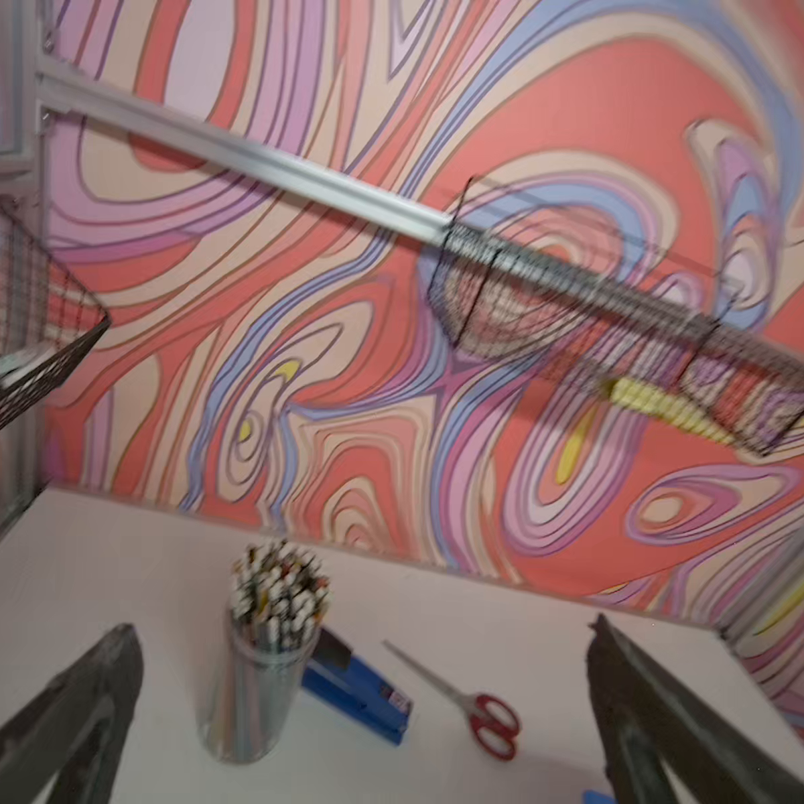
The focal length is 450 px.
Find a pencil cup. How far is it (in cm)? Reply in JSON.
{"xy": [259, 677], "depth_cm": 36.5}
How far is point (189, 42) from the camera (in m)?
0.436
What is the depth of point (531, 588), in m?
0.770
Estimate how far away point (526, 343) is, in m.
0.594
